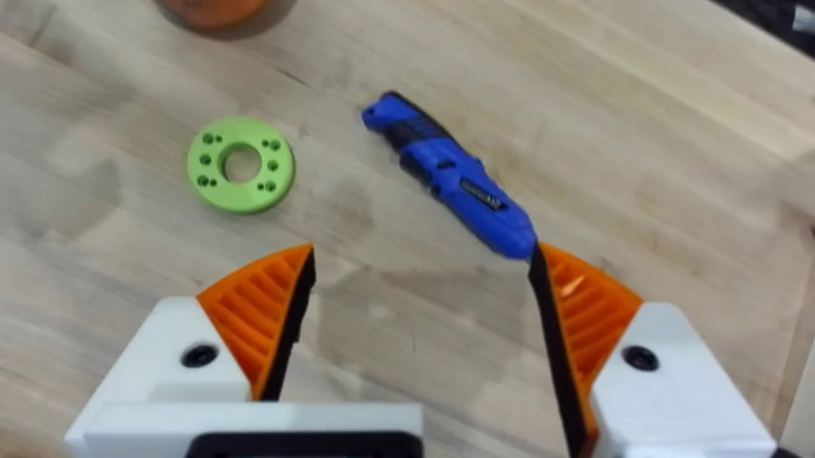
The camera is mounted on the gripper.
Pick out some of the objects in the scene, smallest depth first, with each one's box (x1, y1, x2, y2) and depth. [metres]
1. green plastic disc: [187, 117, 295, 212]; 0.409 m
2. blue utility knife: [362, 92, 537, 260]; 0.421 m

